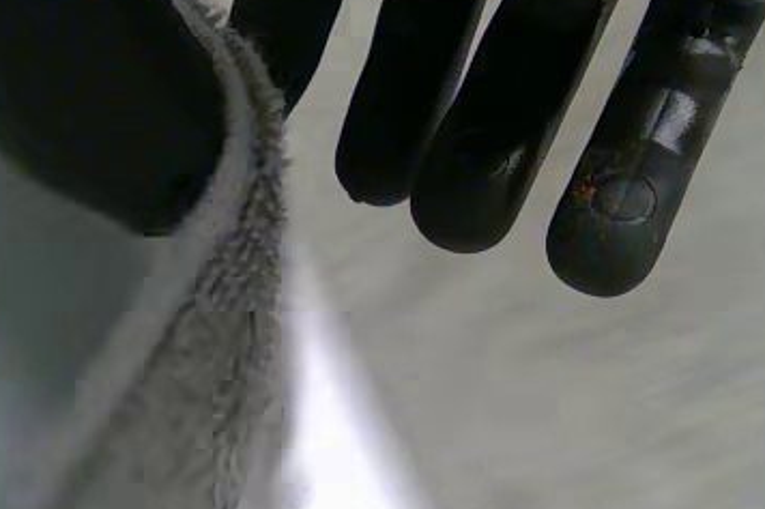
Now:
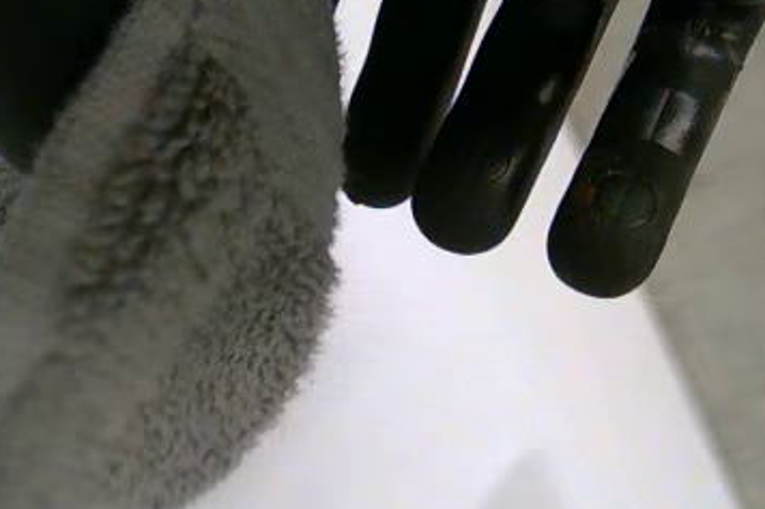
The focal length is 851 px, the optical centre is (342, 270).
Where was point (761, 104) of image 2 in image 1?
[561, 426]
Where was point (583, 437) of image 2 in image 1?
out of view
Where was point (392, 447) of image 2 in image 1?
out of view
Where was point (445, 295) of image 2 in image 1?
out of view
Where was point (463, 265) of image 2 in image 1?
out of view
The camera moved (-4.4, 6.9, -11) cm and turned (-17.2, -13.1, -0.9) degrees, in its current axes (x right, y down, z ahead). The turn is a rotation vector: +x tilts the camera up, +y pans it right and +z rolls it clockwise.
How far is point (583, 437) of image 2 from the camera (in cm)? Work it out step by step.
Same point in image 1: out of view, so can't triangulate
Depth ≈ 57.5 cm
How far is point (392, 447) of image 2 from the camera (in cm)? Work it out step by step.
Same point in image 1: out of view, so can't triangulate
Depth ≈ 44.5 cm
